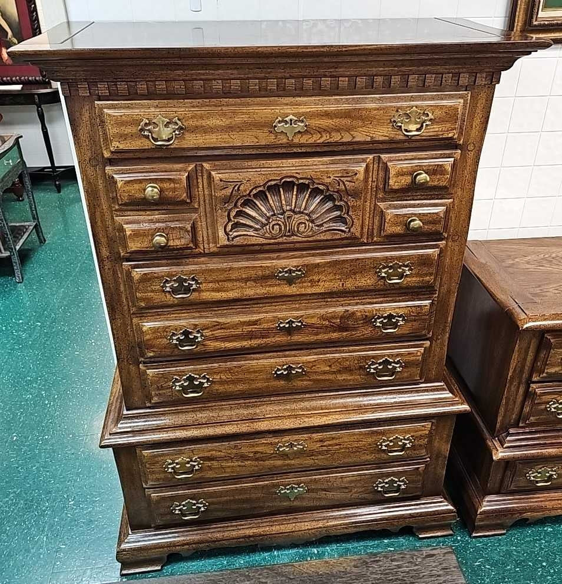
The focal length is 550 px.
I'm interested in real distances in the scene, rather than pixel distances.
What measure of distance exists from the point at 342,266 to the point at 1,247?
2.58 m

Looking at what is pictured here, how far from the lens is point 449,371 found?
1855 millimetres

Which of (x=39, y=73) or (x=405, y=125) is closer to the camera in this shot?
(x=405, y=125)

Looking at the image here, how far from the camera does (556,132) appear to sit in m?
1.80

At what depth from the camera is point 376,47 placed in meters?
1.09

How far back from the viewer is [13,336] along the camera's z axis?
107 inches

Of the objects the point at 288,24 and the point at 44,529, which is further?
the point at 44,529

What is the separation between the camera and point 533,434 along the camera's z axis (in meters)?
1.67

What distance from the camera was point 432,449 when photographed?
165 centimetres

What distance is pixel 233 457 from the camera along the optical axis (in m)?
1.56

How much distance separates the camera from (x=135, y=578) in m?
1.65

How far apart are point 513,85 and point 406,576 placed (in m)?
1.45

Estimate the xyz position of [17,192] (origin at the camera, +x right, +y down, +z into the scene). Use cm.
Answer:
(-199, -75, 414)

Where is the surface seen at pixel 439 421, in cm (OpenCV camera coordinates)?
(46, 37, 160)

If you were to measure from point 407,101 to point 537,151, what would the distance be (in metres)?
0.87

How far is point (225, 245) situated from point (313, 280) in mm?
236

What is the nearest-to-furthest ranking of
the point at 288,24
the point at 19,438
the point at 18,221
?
the point at 288,24, the point at 19,438, the point at 18,221

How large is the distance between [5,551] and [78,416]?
597 mm

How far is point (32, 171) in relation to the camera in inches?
183

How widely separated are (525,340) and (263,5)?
1.20m

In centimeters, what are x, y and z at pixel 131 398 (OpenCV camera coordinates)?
(-40, 28, 146)

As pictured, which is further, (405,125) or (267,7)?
(267,7)

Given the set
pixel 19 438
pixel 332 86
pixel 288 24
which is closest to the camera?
pixel 332 86
